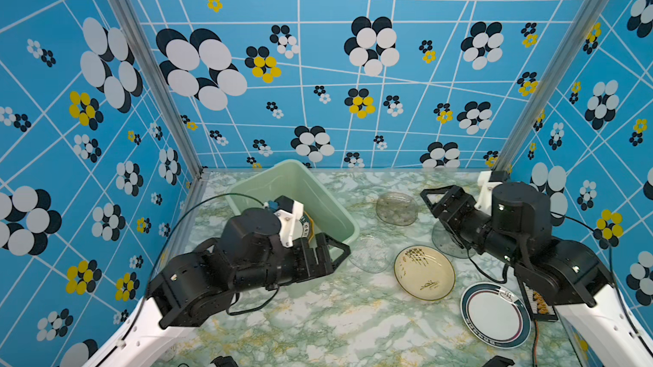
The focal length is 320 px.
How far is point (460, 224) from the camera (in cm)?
54.5
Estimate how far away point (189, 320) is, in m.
0.389
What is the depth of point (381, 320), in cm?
87.0
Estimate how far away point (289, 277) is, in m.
0.492
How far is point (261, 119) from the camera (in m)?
1.102
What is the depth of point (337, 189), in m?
1.170
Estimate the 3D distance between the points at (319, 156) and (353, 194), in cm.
20.6
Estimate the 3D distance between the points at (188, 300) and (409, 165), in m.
1.038
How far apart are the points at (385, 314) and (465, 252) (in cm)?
33.7
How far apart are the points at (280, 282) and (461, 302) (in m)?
0.616
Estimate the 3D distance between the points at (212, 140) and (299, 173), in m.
0.408
